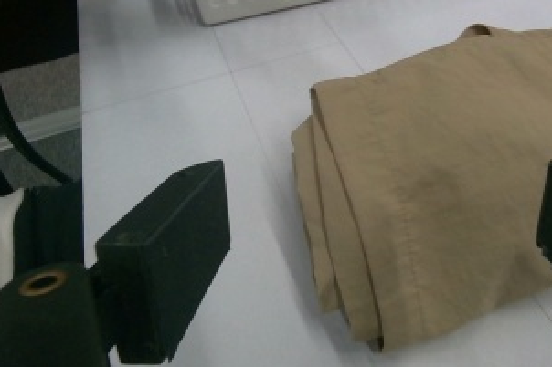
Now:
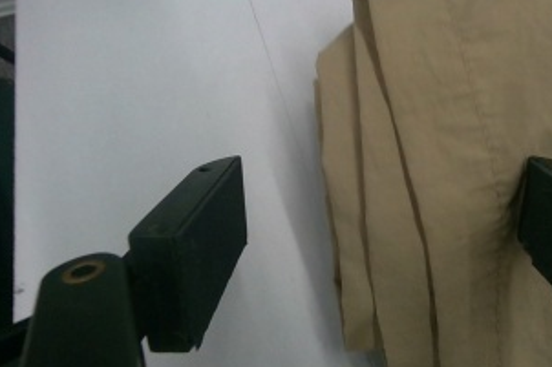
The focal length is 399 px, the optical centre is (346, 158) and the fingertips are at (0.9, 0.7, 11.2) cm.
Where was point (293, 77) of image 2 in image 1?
[278, 155]
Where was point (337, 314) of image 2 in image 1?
[313, 290]
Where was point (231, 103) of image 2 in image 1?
[235, 174]
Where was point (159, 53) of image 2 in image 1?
[183, 147]
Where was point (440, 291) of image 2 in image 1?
[370, 254]
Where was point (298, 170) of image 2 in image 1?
[285, 214]
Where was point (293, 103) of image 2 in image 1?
[279, 171]
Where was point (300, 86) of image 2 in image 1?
[283, 160]
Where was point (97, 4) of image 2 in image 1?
[138, 118]
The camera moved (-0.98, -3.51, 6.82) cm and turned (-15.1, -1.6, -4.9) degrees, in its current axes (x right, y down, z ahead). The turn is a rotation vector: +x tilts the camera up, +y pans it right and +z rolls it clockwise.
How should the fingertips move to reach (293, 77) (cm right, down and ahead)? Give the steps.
In image 1: (278, 155)
Lens distortion: small
Without the rotation = (278, 155) rotated by (15.1, 1.6, 4.9) degrees = (292, 42)
Parallax in y = 42 - 77 = -35 px
Pixels from centre = 42 - 158 = -116 px
Depth = (focal length * move down - pixels from centre * move ahead) / parallax = (399 * (-3.51) - (-116) * 6.82) / (-35) = (-1400.49 - (-791.12)) / (-35) = -609.37 / (-35) = 17.4 cm
Right of the camera = (x - centre x) * depth / focal length = (293 - 346) * 17.4 / 399 = -2.3 cm
Down from the camera = (y - centre y) * depth / focal length = (77 - 158) * 17.4 / 399 = -3.5 cm
Offset = (right, down, depth) - fingertips = (-2.3, -3.5, 17.4) - (0.9, 0.7, 11.2) = (-3.2, -4.2, 6.2) cm
Between the fingers? no
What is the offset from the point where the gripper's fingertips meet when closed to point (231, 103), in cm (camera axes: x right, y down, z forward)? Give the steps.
In image 1: (235, 174)
Lens distortion: small
Without the rotation = (235, 174) rotated by (15.1, 1.6, 4.9) degrees = (248, 58)
Parallax in y = 58 - 103 = -45 px
Pixels from centre = 58 - 158 = -100 px
Depth = (focal length * move down - pixels from centre * move ahead) / parallax = (399 * (-3.51) - (-100) * 6.82) / (-45) = (-1400.49 - (-682)) / (-45) = -718.49 / (-45) = 16.0 cm
Right of the camera = (x - centre x) * depth / focal length = (231 - 346) * 16.0 / 399 = -4.6 cm
Down from the camera = (y - centre y) * depth / focal length = (103 - 158) * 16.0 / 399 = -2.2 cm
Offset = (right, down, depth) - fingertips = (-4.6, -2.2, 16.0) - (0.9, 0.7, 11.2) = (-5.5, -2.9, 4.8) cm
Between the fingers? no
